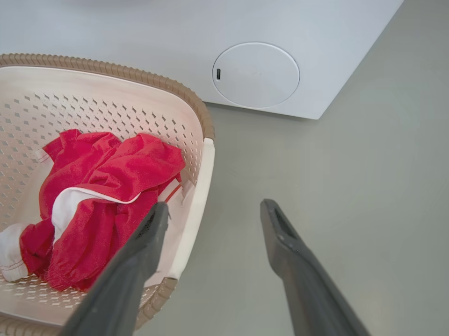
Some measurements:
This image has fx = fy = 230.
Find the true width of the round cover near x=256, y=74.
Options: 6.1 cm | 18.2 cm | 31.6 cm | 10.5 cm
10.5 cm
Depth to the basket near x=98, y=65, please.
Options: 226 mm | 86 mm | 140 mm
226 mm
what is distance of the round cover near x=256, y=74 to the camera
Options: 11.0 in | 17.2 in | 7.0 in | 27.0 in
11.0 in
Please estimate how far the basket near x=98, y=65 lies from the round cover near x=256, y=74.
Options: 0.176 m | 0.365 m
0.176 m
